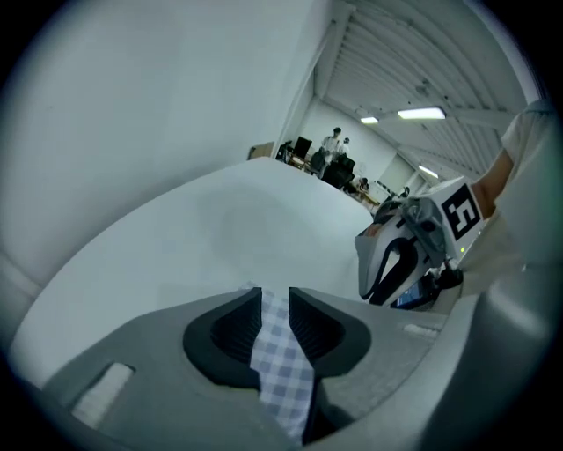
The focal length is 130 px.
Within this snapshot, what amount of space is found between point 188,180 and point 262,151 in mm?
841

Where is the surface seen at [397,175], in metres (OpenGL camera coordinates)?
(4.477, 1.810, -3.884)

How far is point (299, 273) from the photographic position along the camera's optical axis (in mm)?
217

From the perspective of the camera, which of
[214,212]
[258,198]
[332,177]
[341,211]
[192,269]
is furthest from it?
[332,177]

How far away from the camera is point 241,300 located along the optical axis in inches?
3.28

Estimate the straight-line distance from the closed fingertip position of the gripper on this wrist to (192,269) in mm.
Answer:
139

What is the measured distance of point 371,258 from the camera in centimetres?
13.7

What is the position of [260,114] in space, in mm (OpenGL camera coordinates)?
(-114, 705, -710)

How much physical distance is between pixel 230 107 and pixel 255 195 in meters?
0.431

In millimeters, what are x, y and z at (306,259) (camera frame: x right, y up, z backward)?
(53, -68, -244)

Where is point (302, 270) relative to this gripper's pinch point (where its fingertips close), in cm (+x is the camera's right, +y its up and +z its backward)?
(3.3, -2.9, -11.3)

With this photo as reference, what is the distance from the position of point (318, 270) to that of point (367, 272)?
106 mm

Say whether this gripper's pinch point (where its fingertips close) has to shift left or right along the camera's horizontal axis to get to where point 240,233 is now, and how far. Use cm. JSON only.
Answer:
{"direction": "left", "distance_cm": 7.7}

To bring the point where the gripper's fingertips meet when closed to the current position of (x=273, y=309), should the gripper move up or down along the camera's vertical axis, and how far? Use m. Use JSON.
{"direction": "down", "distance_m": 0.062}

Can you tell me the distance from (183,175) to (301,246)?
453 mm

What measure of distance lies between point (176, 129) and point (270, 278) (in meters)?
0.442

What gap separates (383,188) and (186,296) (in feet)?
19.757

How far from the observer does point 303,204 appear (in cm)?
39.1

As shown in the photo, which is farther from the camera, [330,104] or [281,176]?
[330,104]

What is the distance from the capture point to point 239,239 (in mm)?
227

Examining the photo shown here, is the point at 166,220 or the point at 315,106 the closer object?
the point at 166,220

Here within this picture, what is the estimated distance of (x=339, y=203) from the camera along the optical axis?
19.62 inches

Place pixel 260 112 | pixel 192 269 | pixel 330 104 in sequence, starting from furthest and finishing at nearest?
pixel 330 104 > pixel 260 112 > pixel 192 269

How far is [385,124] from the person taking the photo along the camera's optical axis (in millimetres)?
2933

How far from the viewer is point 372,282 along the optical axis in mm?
134

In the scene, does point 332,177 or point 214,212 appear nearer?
point 214,212

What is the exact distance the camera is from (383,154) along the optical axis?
149.05 inches
